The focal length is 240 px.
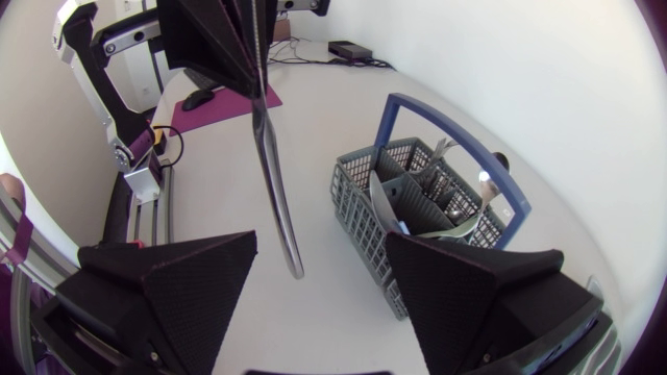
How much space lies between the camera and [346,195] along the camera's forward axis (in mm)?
313

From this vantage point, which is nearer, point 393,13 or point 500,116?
point 500,116

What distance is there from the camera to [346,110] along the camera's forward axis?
65.1 cm

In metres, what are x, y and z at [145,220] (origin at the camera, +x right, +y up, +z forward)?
(-0.308, -0.077, 0.319)

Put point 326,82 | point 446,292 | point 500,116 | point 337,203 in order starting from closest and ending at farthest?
point 446,292, point 337,203, point 500,116, point 326,82

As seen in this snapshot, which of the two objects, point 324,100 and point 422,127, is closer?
point 422,127

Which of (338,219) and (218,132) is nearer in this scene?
(338,219)

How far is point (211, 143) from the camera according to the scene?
538mm

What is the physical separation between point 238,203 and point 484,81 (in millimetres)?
777

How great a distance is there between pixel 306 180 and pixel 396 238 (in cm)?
35.8

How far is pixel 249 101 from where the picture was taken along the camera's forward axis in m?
0.687

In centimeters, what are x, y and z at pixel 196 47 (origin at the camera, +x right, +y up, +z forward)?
(-7.1, 7.2, 10.5)

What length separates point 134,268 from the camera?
3.7 centimetres

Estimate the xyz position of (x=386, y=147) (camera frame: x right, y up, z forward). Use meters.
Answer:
(0.092, 0.042, 0.342)

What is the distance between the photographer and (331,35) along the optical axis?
136.0 cm

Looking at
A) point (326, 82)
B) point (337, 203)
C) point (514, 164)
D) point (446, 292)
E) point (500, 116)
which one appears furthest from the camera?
point (326, 82)

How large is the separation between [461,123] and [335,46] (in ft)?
2.447

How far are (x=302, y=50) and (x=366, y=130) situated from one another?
0.838 meters

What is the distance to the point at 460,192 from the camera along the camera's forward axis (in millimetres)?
289

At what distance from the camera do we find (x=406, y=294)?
8.4cm

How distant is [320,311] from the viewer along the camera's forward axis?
276 millimetres

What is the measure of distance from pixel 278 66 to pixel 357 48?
39.3 centimetres

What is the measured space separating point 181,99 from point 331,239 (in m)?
0.766
